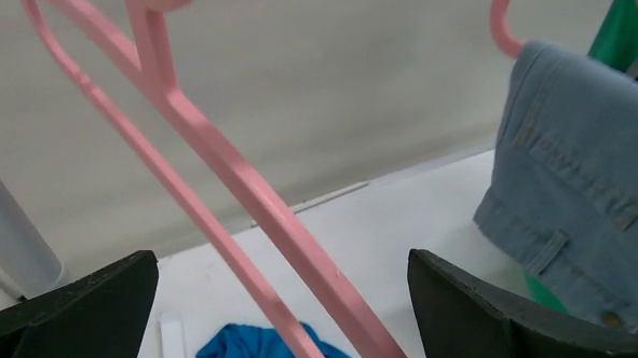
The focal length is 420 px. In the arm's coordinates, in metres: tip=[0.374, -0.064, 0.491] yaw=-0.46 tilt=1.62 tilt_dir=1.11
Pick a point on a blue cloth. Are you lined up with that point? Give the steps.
Blue cloth: at (559, 204)
Where the gripper would land if lowered straight down: (279, 259)
Offset right in the image ~ 0.236 m
Offset up in the image ~ 0.166 m
Image right, in the arm's axes = (cos(yaw), sin(yaw)) = (cos(-0.46), sin(-0.46)) = (0.896, -0.444)
Image up, in the arm's axes = (-sin(yaw), cos(yaw)) = (0.444, 0.896)
Move = offset right * image right + offset up * image up = 0.236 * (0.896, -0.444) + 0.166 * (0.444, 0.896) = (0.285, 0.044) m
Goal = tip + move = (0.374, -0.064) + (0.285, 0.044) = (0.659, -0.020) m
Length of the move = sqrt(0.285**2 + 0.044**2) = 0.288 m
Lined up (within 0.02 m)? 0.288 >= 0.02, so no
